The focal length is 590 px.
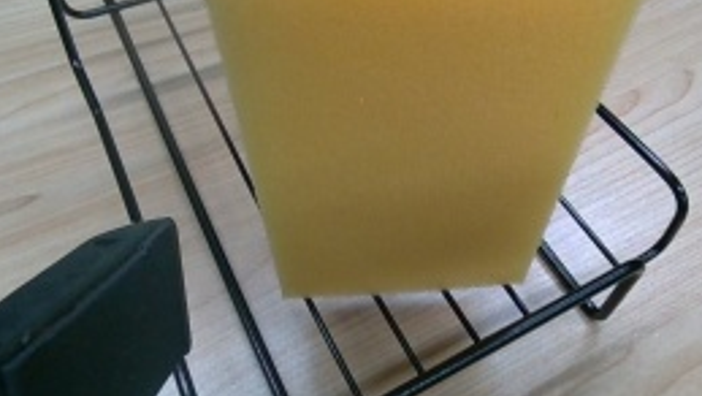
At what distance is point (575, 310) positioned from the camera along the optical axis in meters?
0.200

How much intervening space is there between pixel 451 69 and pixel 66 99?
216 mm

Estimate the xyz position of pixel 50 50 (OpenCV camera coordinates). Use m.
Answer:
(-0.136, -0.067, 0.284)

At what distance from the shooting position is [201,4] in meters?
0.303

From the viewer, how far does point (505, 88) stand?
0.341 feet

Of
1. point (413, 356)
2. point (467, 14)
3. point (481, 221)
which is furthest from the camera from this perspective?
point (413, 356)

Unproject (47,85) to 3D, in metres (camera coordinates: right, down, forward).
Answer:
(-0.131, -0.049, 0.271)

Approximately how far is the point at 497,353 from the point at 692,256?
0.287ft

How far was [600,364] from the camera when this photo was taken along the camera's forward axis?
0.188 meters

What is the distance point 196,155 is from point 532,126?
16.4cm

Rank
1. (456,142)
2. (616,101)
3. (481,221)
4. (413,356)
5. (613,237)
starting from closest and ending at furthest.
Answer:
(456,142), (481,221), (413,356), (613,237), (616,101)

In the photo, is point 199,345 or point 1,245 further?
point 1,245

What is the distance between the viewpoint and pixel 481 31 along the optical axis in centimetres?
9.4

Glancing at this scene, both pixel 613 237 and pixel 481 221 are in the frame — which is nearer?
pixel 481 221

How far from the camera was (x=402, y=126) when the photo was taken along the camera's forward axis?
0.362ft

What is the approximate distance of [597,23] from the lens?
0.305 feet

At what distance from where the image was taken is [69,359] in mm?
66

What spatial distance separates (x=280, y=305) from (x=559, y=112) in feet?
0.417

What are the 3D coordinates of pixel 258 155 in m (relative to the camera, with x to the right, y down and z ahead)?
(-0.017, -0.008, 0.117)

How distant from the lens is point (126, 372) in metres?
0.076

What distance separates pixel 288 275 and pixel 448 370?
47 mm

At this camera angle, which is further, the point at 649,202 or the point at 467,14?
the point at 649,202
